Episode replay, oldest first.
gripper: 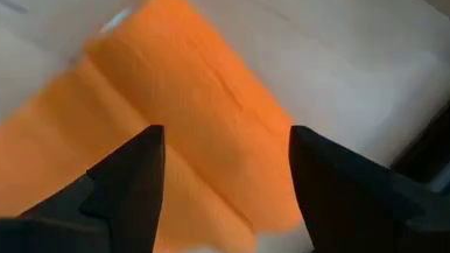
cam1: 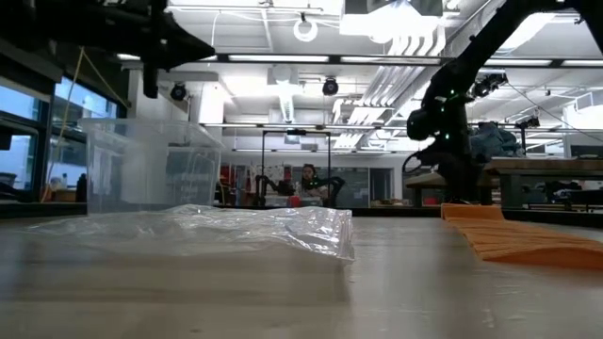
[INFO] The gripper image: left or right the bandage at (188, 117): left
